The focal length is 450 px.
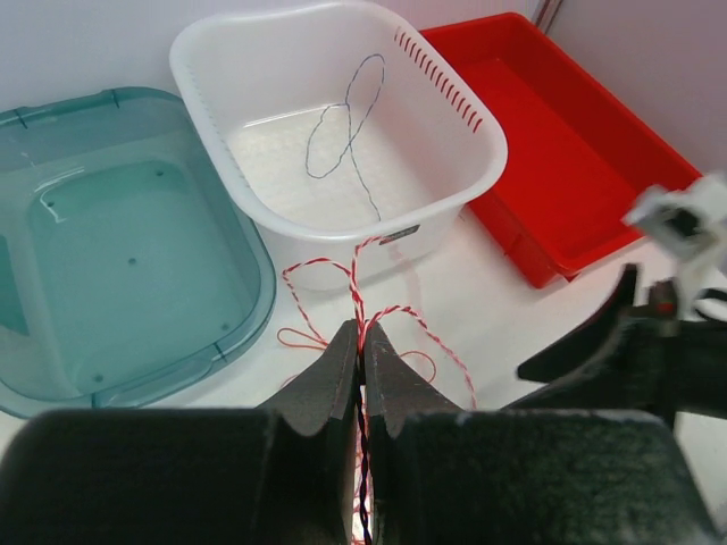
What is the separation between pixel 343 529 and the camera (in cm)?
7.4

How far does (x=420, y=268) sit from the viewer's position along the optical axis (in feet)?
1.782

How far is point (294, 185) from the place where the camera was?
574 millimetres

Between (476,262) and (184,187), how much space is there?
378mm

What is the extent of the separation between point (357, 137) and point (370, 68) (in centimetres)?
9.2

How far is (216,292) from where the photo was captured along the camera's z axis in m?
0.492

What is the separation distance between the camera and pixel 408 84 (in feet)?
1.847

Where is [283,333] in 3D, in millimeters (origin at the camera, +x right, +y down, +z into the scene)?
(-89, 57, 478)

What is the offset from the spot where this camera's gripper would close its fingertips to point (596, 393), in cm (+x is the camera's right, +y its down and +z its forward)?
(13.6, 4.9, 10.8)

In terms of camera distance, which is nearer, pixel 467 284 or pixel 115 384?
pixel 115 384

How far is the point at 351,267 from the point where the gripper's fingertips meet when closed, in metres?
0.312

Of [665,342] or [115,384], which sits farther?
[115,384]

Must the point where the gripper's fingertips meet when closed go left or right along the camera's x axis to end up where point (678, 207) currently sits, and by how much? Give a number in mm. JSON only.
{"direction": "right", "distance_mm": 173}

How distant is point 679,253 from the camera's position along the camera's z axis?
24.8cm

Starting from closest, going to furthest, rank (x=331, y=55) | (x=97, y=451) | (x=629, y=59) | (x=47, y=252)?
(x=97, y=451) → (x=47, y=252) → (x=331, y=55) → (x=629, y=59)

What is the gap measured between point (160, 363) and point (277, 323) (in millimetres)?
123

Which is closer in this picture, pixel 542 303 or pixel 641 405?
pixel 641 405

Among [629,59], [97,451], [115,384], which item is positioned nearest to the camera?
[97,451]

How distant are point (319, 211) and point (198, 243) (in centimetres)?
15.0

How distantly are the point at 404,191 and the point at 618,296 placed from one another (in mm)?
328

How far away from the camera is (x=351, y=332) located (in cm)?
13.0

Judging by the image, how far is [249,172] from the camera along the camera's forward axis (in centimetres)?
57.6

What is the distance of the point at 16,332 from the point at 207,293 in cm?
17.3

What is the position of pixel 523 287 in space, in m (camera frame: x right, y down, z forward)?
(0.193, 0.010, 0.549)

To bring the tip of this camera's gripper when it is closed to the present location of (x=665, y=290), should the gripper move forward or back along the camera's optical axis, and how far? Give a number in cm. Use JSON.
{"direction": "forward", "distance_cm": 10.5}

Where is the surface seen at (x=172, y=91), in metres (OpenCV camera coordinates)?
(-0.245, -0.238, 0.558)

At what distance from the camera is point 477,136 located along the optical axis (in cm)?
48.4
